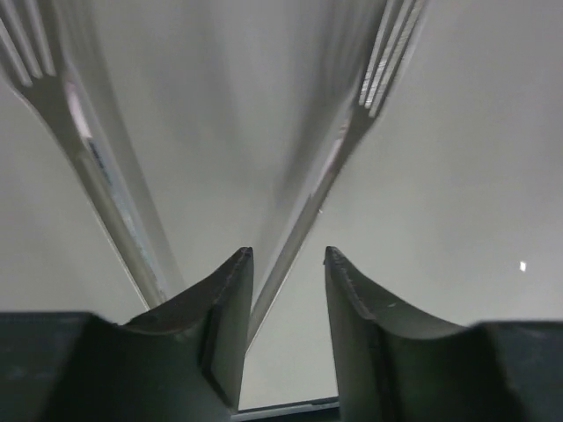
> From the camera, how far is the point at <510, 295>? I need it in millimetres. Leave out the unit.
236
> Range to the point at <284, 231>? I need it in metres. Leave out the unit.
0.192
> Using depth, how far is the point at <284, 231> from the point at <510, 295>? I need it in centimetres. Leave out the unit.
16.9
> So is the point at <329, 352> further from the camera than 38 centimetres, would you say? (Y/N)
N
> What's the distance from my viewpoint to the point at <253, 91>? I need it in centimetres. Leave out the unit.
15.1
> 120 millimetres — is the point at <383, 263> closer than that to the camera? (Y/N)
N
